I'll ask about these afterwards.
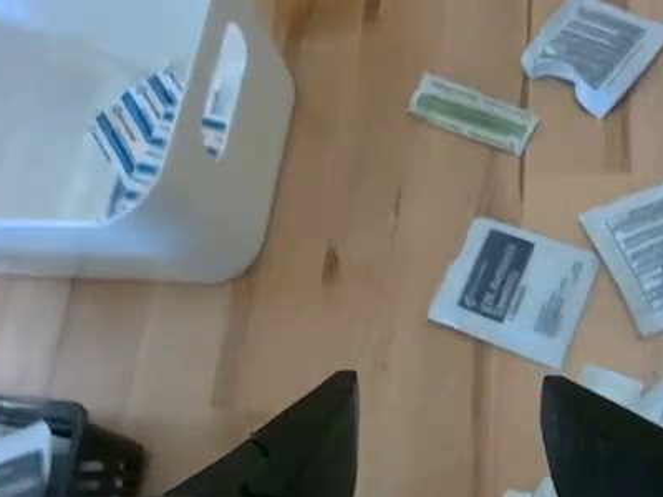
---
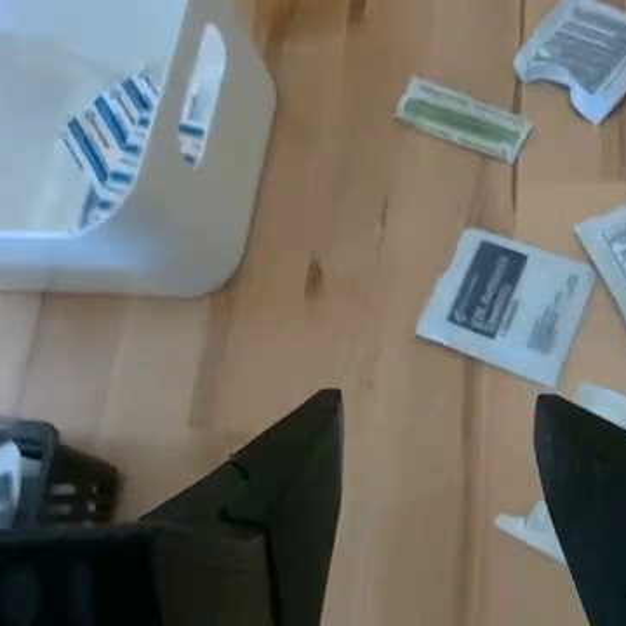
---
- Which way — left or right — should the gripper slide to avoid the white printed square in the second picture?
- left
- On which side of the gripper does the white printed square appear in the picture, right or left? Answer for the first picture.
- right
